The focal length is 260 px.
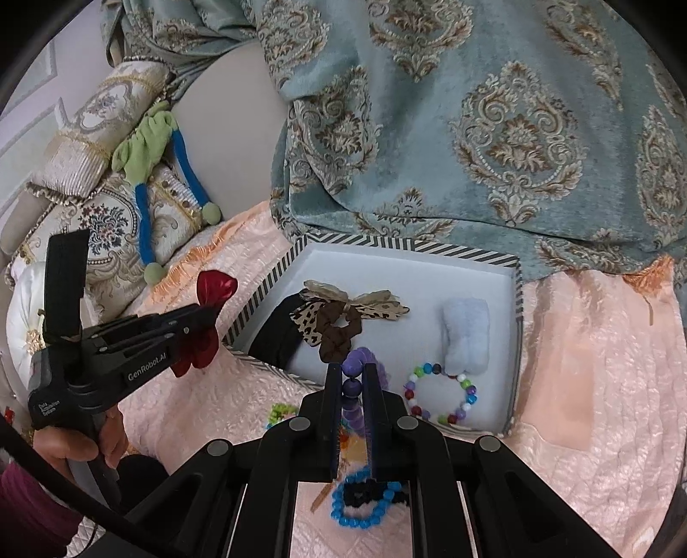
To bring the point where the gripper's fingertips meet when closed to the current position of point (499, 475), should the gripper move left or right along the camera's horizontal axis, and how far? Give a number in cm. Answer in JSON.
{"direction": "right", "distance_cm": 3.7}

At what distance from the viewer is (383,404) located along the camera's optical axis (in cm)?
8.8

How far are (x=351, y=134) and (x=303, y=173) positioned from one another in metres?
0.12

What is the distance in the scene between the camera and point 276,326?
0.30 metres

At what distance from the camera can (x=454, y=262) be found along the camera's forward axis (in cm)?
33.8

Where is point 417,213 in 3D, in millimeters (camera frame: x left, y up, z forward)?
(-116, 147, 400)

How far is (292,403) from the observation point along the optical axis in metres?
0.27

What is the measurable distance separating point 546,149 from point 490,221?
0.15 metres

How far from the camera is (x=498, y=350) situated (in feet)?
0.82

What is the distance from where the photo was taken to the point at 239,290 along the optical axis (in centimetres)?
43.5

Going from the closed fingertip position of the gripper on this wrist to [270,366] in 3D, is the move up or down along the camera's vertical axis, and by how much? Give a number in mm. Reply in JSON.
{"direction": "down", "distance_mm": 29}

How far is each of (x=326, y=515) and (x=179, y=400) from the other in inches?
9.61

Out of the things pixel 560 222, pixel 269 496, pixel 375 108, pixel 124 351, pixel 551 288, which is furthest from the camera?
pixel 375 108

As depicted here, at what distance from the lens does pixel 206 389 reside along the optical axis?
300mm

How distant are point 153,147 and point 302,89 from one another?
0.61 m

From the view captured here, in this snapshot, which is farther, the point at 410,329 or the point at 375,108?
the point at 375,108

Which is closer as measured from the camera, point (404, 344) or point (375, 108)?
point (404, 344)

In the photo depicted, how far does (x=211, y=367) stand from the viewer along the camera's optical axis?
32.4cm

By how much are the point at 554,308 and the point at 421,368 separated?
17.7 cm

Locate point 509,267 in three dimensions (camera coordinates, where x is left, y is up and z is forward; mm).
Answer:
(-216, 49, 299)

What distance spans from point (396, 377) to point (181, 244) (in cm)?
74.7

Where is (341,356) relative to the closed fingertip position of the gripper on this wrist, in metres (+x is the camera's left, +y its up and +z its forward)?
(0.006, -0.017, 0.141)

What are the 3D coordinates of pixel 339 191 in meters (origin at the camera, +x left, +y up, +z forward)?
(0.011, 0.211, 0.461)

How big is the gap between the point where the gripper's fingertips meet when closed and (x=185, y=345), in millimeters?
147

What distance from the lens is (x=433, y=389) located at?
0.798 ft

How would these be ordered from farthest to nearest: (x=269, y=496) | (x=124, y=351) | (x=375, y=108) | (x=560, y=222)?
(x=375, y=108)
(x=560, y=222)
(x=124, y=351)
(x=269, y=496)
